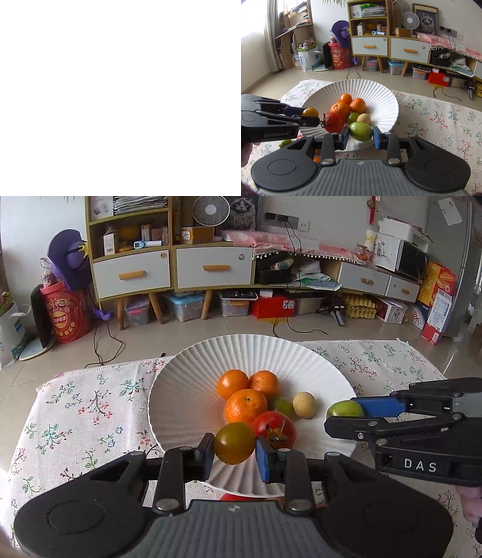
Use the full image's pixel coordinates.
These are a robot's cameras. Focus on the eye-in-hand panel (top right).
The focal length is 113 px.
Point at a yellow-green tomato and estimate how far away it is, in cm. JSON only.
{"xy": [310, 111], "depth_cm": 18.3}
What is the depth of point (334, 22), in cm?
116.8
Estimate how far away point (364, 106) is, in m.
0.242
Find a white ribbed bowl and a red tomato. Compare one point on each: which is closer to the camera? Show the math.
White ribbed bowl: at (376, 92), depth ≈ 26.7 cm
Red tomato: at (333, 122), depth ≈ 18.5 cm
Comparison: 18.5 < 26.7
Closer to the camera: red tomato
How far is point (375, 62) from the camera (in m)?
1.124
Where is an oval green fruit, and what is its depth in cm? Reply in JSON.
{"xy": [360, 131], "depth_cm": 13.3}
